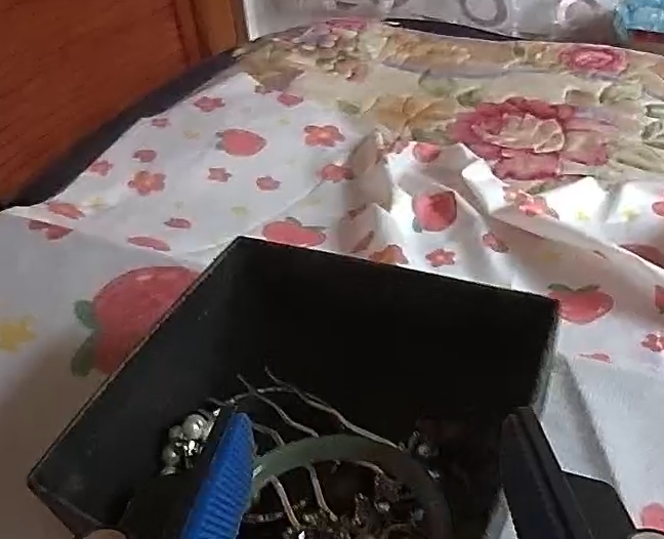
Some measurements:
depth of the square black jewelry box at (135, 450)
208 mm

Estimate the camera's range to the spot at pixel (172, 81).
1192 mm

Between the square black jewelry box at (135, 450) and the spot at pixel (273, 112), what's the distance?
896 mm

distance camera the spot at pixel (623, 72)
1081 mm

From the camera's point of view, is the spot at pixel (300, 447) or the spot at pixel (48, 81) farther away?
the spot at pixel (48, 81)

which is deeper the spot at pixel (640, 382) or the spot at pixel (273, 112)
the spot at pixel (273, 112)

how far between the spot at pixel (300, 447) and the spot at pixel (426, 101)
982 mm

